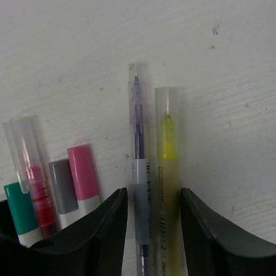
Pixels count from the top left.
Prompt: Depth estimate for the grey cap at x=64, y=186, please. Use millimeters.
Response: ~152 mm

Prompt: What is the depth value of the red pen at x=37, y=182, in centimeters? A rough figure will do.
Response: ~16 cm

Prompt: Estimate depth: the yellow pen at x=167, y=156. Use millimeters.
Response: ~146 mm

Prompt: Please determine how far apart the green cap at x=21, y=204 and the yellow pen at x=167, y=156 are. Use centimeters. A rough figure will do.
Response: ~9 cm

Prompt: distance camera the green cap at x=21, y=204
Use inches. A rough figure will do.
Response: ~6 in

